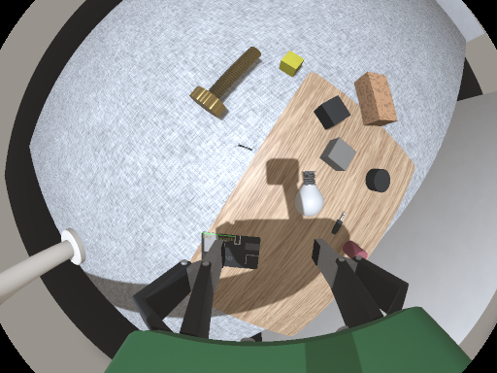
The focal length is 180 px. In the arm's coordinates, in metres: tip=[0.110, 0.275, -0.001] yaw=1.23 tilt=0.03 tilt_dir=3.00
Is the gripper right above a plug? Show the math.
Plug: at (338, 224)
Where the gripper would land: (264, 220)
Gap right in the image ≈ 0.109 m
Gap up in the image ≈ -0.007 m
Image right, in the arm's axes = (cos(yaw), sin(yaw)) = (cos(1.23), sin(1.23)) = (0.334, 0.942)
Image up, in the arm's axes = (-sin(yaw), cos(yaw)) = (-0.942, 0.334)
Move = gap right · image right + gap up · image up = 0.109 · (0.334, 0.942) + (-0.007) · (-0.942, 0.334) = (0.043, 0.100) m
Goal = tip + move = (0.110, 0.275) + (0.043, 0.100) = (0.153, 0.375) m
Distance to move = √(0.043² + 0.100²) = 0.109 m
Lined up (within 0.02 m)? 0.109 ≥ 0.02, so no
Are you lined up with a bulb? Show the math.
Bulb: at (309, 196)
Where the gripper would land: (264, 220)
Gap right in the image ≈ 0.051 m
Gap up in the image ≈ 0.039 m
Image right, in the arm's axes = (cos(yaw), sin(yaw)) = (cos(1.23), sin(1.23)) = (0.334, 0.942)
Image up, in the arm's axes = (-sin(yaw), cos(yaw)) = (-0.942, 0.334)
Move = gap right · image right + gap up · image up = 0.051 · (0.334, 0.942) + 0.039 · (-0.942, 0.334) = (-0.020, 0.061) m
Goal = tip + move = (0.110, 0.275) + (-0.020, 0.061) = (0.090, 0.336) m
Distance to move = √((-0.020)² + 0.061²) = 0.064 m
Lined up (within 0.02 m)? 0.064 ≥ 0.02, so no
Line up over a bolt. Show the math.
Bolt: at (223, 84)
Where the gripper would land: (264, 220)
Gap right in the image ≈ -0.051 m
Gap up in the image ≈ 0.178 m
Image right, in the arm's axes = (cos(yaw), sin(yaw)) = (cos(1.23), sin(1.23)) = (0.334, 0.942)
Image up, in the arm's axes = (-sin(yaw), cos(yaw)) = (-0.942, 0.334)
Move = gap right · image right + gap up · image up = -0.051 · (0.334, 0.942) + 0.178 · (-0.942, 0.334) = (-0.185, 0.011) m
Goal = tip + move = (0.110, 0.275) + (-0.185, 0.011) = (-0.075, 0.286) m
Distance to move = √((-0.185)² + 0.011²) = 0.185 m
Lined up before moving (within 0.02 m)? 0.185 ≥ 0.02, so no
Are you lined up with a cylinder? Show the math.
Cylinder: at (353, 250)
Where the gripper would land: (264, 220)
Gap right in the image ≈ 0.131 m
Gap up in the image ≈ -0.041 m
Image right, in the arm's axes = (cos(yaw), sin(yaw)) = (cos(1.23), sin(1.23)) = (0.334, 0.942)
Image up, in the arm's axes = (-sin(yaw), cos(yaw)) = (-0.942, 0.334)
Move = gap right · image right + gap up · image up = 0.131 · (0.334, 0.942) + (-0.041) · (-0.942, 0.334) = (0.082, 0.110) m
Goal = tip + move = (0.110, 0.275) + (0.082, 0.110) = (0.192, 0.385) m
Distance to move = √(0.082² + 0.110²) = 0.137 m
Lined up (within 0.02 m)? 0.137 ≥ 0.02, so no
